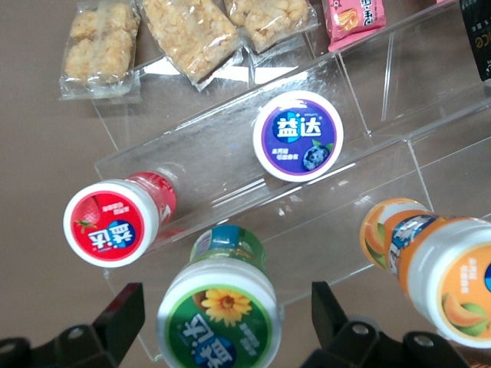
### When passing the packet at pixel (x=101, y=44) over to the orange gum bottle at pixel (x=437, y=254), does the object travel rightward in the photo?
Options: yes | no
yes

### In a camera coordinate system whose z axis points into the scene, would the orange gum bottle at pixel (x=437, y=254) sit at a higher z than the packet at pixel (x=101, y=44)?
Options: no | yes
no

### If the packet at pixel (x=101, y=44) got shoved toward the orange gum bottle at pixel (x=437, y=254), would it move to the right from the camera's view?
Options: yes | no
yes

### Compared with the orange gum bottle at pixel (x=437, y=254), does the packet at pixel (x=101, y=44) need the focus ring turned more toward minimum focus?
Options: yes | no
no

